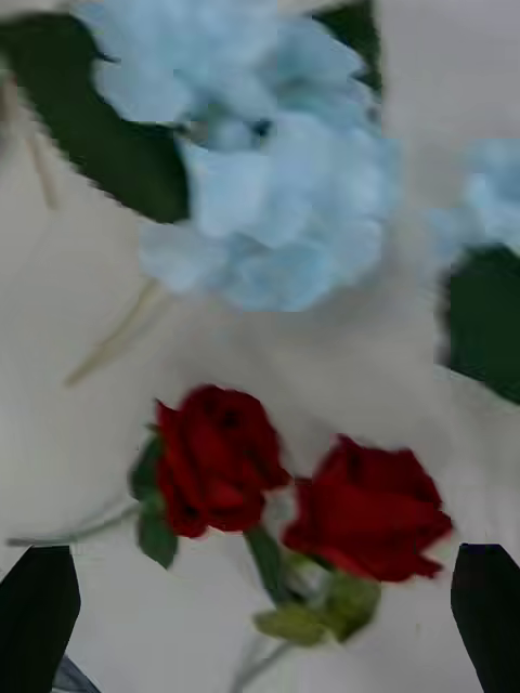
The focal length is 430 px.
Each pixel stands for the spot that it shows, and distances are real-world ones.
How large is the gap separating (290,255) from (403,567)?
0.496 feet

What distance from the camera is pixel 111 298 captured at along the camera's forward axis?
0.310 meters

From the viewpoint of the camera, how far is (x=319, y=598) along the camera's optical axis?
11.07 inches

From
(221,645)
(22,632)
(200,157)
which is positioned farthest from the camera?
(221,645)

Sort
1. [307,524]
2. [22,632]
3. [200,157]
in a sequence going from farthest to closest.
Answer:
[307,524], [200,157], [22,632]

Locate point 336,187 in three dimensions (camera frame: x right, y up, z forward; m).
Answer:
(0.031, 0.061, 0.162)

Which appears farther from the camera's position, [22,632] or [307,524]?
[307,524]

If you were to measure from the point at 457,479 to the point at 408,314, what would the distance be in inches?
3.82

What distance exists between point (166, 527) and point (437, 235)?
10.44 inches

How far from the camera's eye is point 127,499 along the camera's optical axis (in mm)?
335

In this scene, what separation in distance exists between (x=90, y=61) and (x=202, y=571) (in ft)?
1.044

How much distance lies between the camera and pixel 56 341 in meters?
0.337

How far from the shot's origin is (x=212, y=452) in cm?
22.7

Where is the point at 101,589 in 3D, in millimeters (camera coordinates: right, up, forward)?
(-132, -209, 364)

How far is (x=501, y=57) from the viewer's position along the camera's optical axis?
200 mm

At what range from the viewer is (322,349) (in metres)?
0.256

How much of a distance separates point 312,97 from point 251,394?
17.3cm

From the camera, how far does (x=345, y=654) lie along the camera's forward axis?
283 millimetres

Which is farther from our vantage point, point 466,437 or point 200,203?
point 466,437

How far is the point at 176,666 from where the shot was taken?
0.345 m

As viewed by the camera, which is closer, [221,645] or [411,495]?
[411,495]

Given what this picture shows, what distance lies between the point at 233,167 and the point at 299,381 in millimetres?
148

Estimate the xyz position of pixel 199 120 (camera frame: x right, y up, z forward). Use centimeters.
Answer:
(-2.0, 8.5, 15.8)
